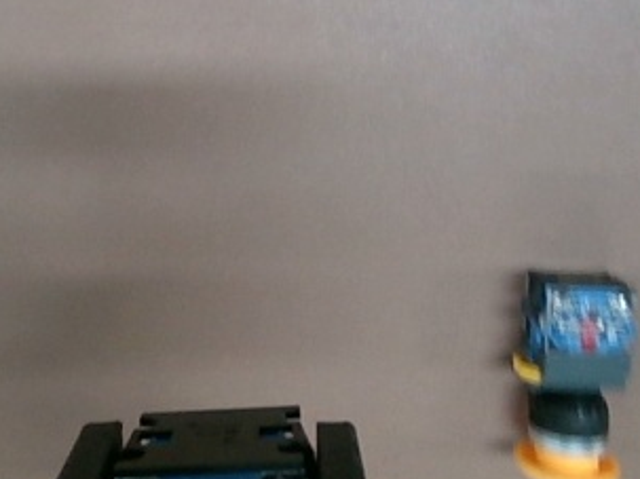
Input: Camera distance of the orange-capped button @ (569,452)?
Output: 12.4 inches
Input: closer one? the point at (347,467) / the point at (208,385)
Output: the point at (347,467)
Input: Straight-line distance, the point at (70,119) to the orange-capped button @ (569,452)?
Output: 8.8 inches
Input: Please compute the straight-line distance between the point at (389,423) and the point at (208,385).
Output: 2.9 inches
